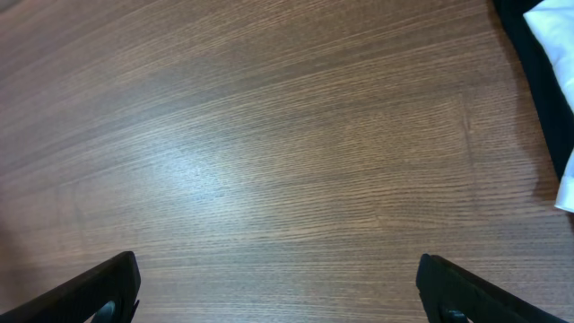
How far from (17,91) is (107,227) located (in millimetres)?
258

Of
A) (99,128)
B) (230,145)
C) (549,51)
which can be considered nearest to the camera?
(549,51)

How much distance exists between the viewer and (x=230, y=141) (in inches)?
11.72

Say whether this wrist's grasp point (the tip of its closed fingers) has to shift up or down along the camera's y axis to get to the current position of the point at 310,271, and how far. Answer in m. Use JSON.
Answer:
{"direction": "down", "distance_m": 0.067}

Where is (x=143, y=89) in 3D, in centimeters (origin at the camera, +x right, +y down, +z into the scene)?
(-16.4, -8.3, 33.8)

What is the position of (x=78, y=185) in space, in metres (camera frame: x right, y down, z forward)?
(-0.265, 0.032, 0.371)

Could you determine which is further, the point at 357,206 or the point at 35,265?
the point at 35,265

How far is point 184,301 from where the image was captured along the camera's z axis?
312 mm

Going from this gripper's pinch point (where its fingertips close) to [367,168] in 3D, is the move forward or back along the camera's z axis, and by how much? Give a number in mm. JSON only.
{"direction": "forward", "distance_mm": 157}

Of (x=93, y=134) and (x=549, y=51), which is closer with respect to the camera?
(x=549, y=51)

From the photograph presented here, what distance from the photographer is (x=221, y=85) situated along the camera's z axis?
0.303 m

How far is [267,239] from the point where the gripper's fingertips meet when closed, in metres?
0.191

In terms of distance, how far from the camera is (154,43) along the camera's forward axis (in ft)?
1.098

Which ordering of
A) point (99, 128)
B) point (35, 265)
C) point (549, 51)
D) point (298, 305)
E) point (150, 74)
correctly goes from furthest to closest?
point (35, 265) → point (99, 128) → point (150, 74) → point (298, 305) → point (549, 51)

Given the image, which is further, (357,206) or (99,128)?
(99,128)

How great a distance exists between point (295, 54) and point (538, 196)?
0.226 m

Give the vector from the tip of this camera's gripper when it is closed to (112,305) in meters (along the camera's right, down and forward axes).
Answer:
(-0.048, 0.006, -0.014)

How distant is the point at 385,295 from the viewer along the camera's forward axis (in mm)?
244

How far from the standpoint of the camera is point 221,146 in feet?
0.988

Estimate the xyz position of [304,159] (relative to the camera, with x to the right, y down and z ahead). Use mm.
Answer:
(19, -1, 271)

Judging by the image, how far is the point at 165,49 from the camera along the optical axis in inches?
12.95

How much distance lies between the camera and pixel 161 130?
327 mm

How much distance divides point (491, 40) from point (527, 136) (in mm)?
79

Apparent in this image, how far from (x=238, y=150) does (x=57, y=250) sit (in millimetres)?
297

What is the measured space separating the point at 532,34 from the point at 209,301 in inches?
14.27

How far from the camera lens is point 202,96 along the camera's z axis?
1.018ft

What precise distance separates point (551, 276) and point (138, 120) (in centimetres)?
40.7
